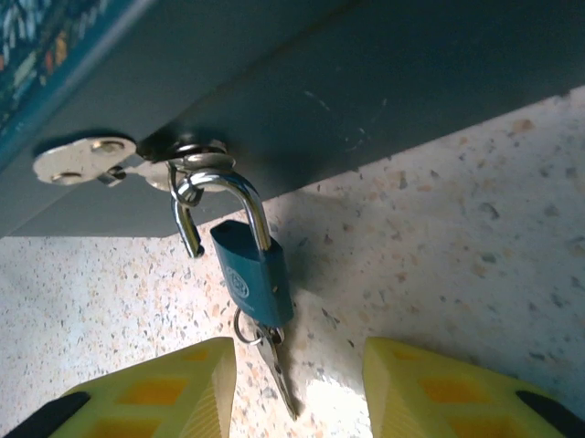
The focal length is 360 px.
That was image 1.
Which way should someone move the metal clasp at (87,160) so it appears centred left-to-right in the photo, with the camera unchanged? Right.
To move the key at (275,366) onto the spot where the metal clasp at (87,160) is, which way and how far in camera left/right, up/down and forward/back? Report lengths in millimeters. Left 29 millimetres, then up 55 millimetres, then back 50 millimetres.
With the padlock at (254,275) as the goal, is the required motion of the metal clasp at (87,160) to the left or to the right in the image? Right.
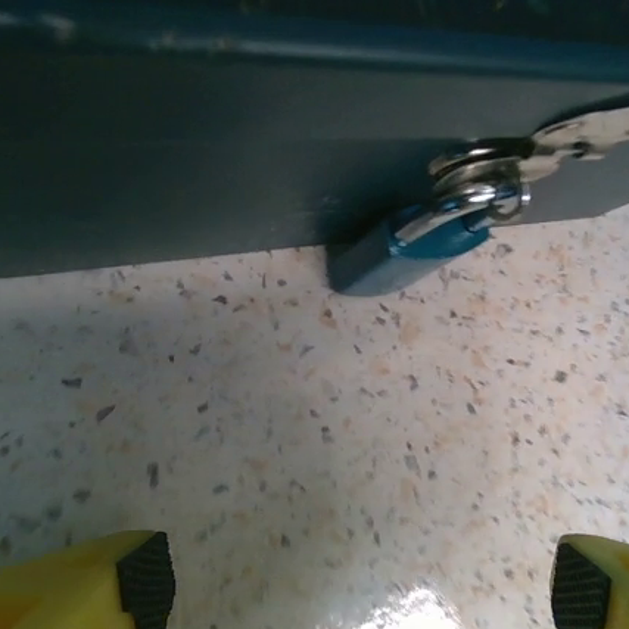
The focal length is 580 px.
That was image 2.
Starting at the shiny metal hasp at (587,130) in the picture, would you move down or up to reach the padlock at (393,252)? Down.
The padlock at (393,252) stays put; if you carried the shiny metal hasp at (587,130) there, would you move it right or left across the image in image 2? Left.
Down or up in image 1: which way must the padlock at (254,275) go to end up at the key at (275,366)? Down.
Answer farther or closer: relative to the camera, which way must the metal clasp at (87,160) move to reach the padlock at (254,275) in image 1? Farther.
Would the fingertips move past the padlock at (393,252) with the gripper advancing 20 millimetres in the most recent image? Nope.
